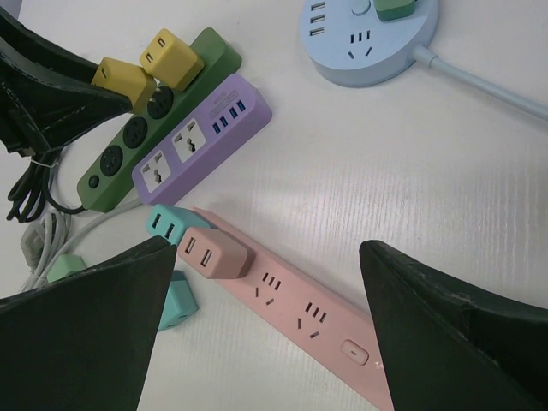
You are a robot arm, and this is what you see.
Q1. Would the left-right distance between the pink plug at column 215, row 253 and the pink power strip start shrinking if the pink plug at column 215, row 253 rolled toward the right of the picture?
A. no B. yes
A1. B

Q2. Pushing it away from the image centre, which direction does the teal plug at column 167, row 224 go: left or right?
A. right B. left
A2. B

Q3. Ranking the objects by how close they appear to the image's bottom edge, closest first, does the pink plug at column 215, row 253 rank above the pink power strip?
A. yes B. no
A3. B

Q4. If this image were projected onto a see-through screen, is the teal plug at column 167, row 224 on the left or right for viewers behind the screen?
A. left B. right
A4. B

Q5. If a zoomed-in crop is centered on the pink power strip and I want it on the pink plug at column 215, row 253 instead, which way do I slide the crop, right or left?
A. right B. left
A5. B

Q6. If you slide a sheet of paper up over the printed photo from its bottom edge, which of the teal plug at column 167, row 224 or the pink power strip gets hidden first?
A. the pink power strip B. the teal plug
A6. A

